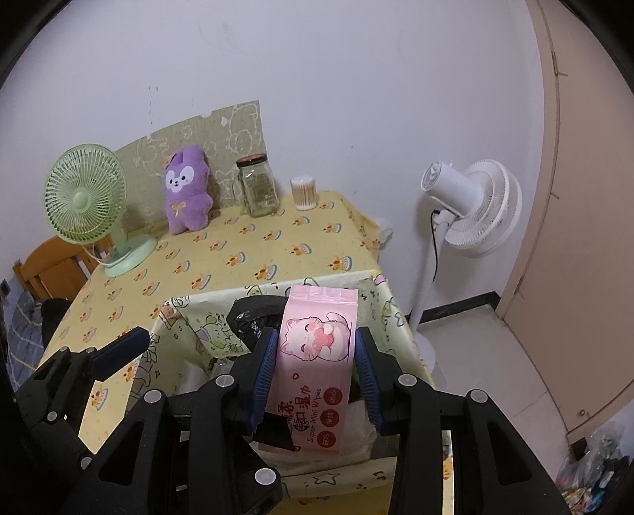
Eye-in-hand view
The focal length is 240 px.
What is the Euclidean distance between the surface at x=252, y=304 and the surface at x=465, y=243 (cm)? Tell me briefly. It comes to 56.6 centimeters.
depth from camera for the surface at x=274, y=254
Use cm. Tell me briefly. Roughly 41.2 centimeters from the viewpoint.
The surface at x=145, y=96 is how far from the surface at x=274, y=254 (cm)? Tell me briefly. Approximately 58.4 centimeters.
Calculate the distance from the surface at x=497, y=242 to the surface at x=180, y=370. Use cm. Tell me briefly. Just about 63.6 centimeters.
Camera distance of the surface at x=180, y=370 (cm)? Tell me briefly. Its depth is about 17.7 centimeters.
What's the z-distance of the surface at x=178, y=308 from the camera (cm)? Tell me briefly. Approximately 19.3 centimeters.
